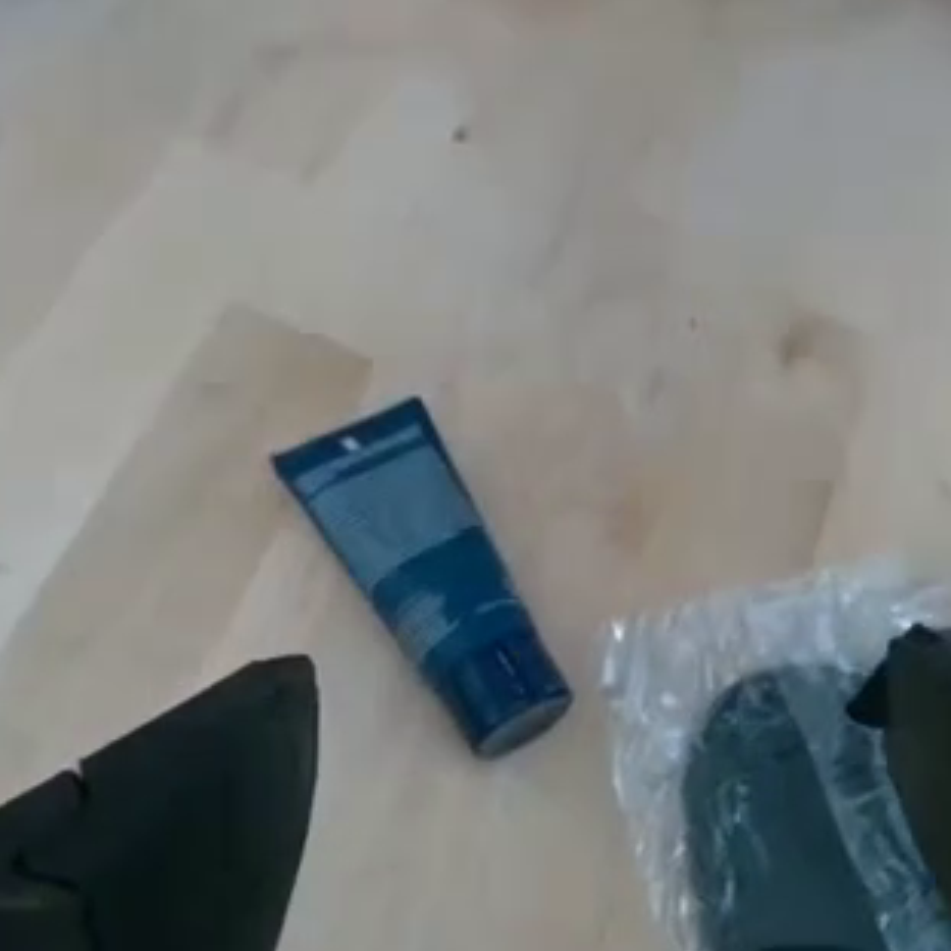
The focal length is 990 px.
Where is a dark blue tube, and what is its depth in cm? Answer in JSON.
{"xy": [377, 487], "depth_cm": 26.3}
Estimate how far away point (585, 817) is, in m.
0.246
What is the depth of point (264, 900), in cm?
8.9
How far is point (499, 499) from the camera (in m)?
0.278
